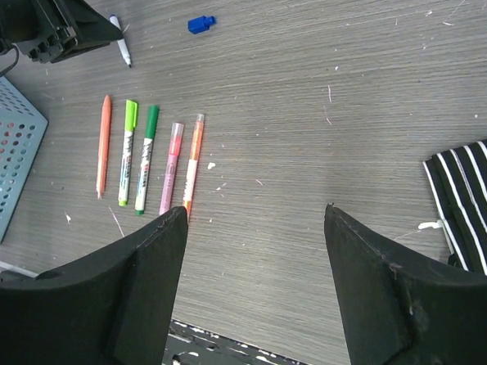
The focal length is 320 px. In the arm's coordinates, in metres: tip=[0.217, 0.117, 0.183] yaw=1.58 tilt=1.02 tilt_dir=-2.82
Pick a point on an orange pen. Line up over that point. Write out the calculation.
Orange pen: at (106, 109)
Going straight down, the gripper lands at: (339, 202)
Offset right in the picture ≈ -0.316 m
Offset up in the picture ≈ 0.128 m
Picture right, in the arm's axes = (cos(yaw), sin(yaw)) = (cos(1.58), sin(1.58)) = (-0.009, 1.000)
Picture up, in the arm's axes = (-sin(yaw), cos(yaw)) = (-1.000, -0.009)
Move = offset right × picture right + offset up × picture up = -0.316 × (-0.009, 1.000) + 0.128 × (-1.000, -0.009) = (-0.125, -0.317) m
New position = tip + move = (0.217, 0.117) + (-0.125, -0.317) = (0.092, -0.200) m
Length of the move = √((-0.125)² + (-0.317)²) = 0.341 m
Lined up to begin with (within 0.02 m)? 0.341 ≥ 0.02, so no
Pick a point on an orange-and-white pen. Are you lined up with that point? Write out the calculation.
Orange-and-white pen: at (199, 127)
Going straight down, the gripper lands at: (339, 202)
Offset right in the picture ≈ -0.157 m
Offset up in the picture ≈ 0.086 m
Picture right, in the arm's axes = (cos(yaw), sin(yaw)) = (cos(1.58), sin(1.58)) = (-0.009, 1.000)
Picture up, in the arm's axes = (-sin(yaw), cos(yaw)) = (-1.000, -0.009)
Move = offset right × picture right + offset up × picture up = -0.157 × (-0.009, 1.000) + 0.086 × (-1.000, -0.009) = (-0.085, -0.158) m
New position = tip + move = (0.217, 0.117) + (-0.085, -0.158) = (0.132, -0.041) m
Length of the move = √((-0.085)² + (-0.158)²) = 0.179 m
Lined up (within 0.02 m)? 0.179 ≥ 0.02, so no
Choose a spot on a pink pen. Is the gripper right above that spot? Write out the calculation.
Pink pen: at (177, 129)
Going straight down, the gripper lands at: (339, 202)
Offset right in the picture ≈ -0.188 m
Offset up in the picture ≈ 0.087 m
Picture right, in the arm's axes = (cos(yaw), sin(yaw)) = (cos(1.58), sin(1.58)) = (-0.009, 1.000)
Picture up, in the arm's axes = (-sin(yaw), cos(yaw)) = (-1.000, -0.009)
Move = offset right × picture right + offset up × picture up = -0.188 × (-0.009, 1.000) + 0.087 × (-1.000, -0.009) = (-0.085, -0.189) m
New position = tip + move = (0.217, 0.117) + (-0.085, -0.189) = (0.132, -0.072) m
Length of the move = √((-0.085)² + (-0.189)²) = 0.207 m
Lined up (within 0.02 m)? 0.207 ≥ 0.02, so no
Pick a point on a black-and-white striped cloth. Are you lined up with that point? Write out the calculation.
Black-and-white striped cloth: at (475, 178)
Going straight down, the gripper lands at: (339, 202)
Offset right in the picture ≈ 0.107 m
Offset up in the picture ≈ 0.019 m
Picture right, in the arm's axes = (cos(yaw), sin(yaw)) = (cos(1.58), sin(1.58)) = (-0.009, 1.000)
Picture up, in the arm's axes = (-sin(yaw), cos(yaw)) = (-1.000, -0.009)
Move = offset right × picture right + offset up × picture up = 0.107 × (-0.009, 1.000) + 0.019 × (-1.000, -0.009) = (-0.020, 0.107) m
New position = tip + move = (0.217, 0.117) + (-0.020, 0.107) = (0.197, 0.224) m
Length of the move = √((-0.020)² + 0.107²) = 0.109 m
Lined up (within 0.02 m)? 0.109 ≥ 0.02, so no
